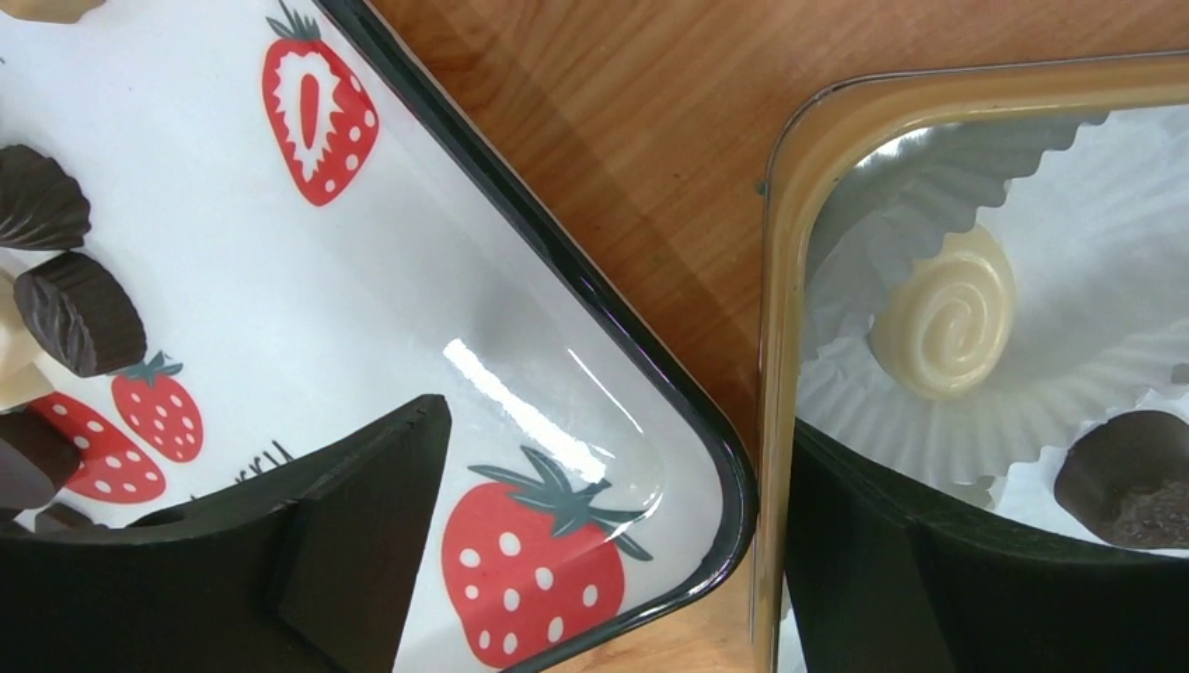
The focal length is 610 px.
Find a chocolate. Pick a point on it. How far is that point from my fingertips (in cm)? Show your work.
Where the fingertips would meet: at (602, 418), depth ≈ 14.9 cm
Chocolate: at (76, 307), depth ≈ 16.6 cm
Ahead = object depth - fingertip depth = 16.6 - 14.9 = 1.7 cm
Right of the fingertips ≈ -14.6 cm
Down from the fingertips ≈ -2.8 cm
Total distance = √(ahead² + right² + down²) = √(1.7² + (-14.6)² + (-2.8)²) = 15.0 cm
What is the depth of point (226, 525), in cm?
7.0
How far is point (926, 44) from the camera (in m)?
0.116
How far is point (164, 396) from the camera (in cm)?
19.2
